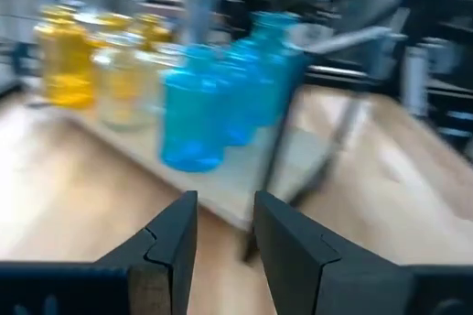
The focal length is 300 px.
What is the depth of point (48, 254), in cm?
24.2
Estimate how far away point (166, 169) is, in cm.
28.6
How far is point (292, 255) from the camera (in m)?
0.07
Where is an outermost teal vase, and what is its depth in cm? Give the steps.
Location: (192, 135)
Opposite edges: (192, 45), (192, 171)
Apparent span = 171 - 45 = 126 px
True span ~ 11.5 cm
Depth = focal length * true span / apparent span = 300 * 11.5 / 126 = 27.4 cm
